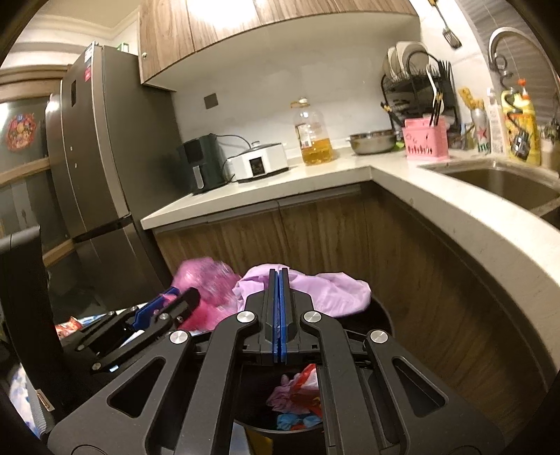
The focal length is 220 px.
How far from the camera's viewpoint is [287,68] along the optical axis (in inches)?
40.52

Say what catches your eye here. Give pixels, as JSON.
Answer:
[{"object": "lilac liner", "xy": [314, 291]}]

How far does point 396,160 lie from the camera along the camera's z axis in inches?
24.64

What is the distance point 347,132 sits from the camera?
1.12 meters

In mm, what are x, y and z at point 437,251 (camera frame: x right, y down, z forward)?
(302, 54, 317)

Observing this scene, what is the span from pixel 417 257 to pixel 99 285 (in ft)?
5.19

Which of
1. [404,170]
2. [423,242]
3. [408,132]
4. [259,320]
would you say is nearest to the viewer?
[259,320]

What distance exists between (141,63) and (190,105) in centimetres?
47.5

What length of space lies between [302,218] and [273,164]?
34.0 cm

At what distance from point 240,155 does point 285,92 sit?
0.52m

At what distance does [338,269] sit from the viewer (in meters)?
0.81

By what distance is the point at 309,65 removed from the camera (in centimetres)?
100.4

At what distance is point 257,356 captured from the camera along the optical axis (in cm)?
6.8

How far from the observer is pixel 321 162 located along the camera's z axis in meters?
0.98

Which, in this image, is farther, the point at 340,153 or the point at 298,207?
the point at 340,153

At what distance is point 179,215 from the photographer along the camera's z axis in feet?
2.66

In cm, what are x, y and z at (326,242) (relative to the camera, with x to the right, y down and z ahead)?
(18.0, 7.1, 77.7)

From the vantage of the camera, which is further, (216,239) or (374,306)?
(216,239)
